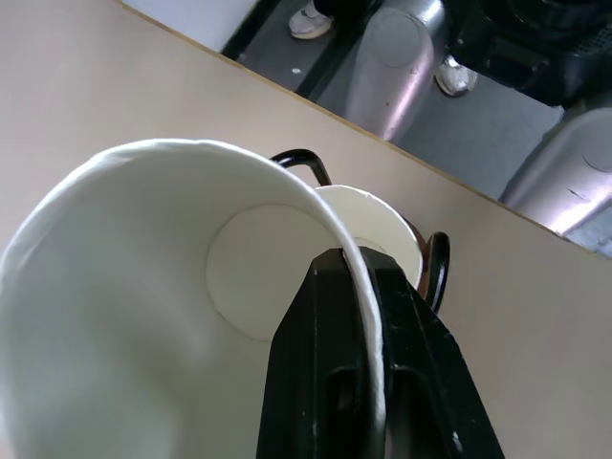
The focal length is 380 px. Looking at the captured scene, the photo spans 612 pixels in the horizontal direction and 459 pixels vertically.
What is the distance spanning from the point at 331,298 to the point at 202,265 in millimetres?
80

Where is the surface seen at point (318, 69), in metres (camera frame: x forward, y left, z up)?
(0.985, -0.033, 0.425)

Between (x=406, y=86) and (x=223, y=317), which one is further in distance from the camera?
(x=406, y=86)

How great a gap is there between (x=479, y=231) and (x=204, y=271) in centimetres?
19.6

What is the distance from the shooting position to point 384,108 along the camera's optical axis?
0.443 meters

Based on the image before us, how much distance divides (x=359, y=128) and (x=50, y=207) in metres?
0.245

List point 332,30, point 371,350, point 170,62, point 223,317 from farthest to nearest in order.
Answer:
point 332,30 > point 170,62 > point 223,317 > point 371,350

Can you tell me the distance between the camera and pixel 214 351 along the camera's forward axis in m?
0.128

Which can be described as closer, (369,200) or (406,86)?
(369,200)

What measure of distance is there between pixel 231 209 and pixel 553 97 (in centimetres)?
40.8

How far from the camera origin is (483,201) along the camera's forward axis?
0.259m

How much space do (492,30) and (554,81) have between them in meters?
0.081

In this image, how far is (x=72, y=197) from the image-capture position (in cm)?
6.8

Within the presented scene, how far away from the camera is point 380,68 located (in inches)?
16.04

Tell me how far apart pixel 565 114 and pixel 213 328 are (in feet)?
1.396

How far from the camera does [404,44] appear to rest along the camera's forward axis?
1.240ft

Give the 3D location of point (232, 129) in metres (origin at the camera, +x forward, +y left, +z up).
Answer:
(0.306, 0.060, 0.083)

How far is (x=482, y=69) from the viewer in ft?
1.352

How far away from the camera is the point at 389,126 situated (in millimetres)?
465

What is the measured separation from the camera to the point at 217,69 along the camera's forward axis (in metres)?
0.320

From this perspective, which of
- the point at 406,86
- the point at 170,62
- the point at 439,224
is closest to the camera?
the point at 439,224

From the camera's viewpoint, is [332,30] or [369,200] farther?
[332,30]

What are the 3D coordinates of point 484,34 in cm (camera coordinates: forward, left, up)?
(38.7, -18.5, 20.4)
